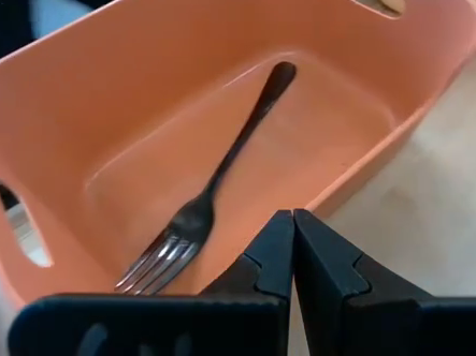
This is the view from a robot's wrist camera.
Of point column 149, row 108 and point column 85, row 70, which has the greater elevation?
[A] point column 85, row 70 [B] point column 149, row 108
[A]
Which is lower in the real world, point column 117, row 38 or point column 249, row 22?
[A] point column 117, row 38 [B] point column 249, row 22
[B]
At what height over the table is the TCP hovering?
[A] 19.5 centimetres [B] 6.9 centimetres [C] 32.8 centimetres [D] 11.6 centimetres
[B]
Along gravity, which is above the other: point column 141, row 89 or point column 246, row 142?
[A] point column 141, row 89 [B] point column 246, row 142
[A]
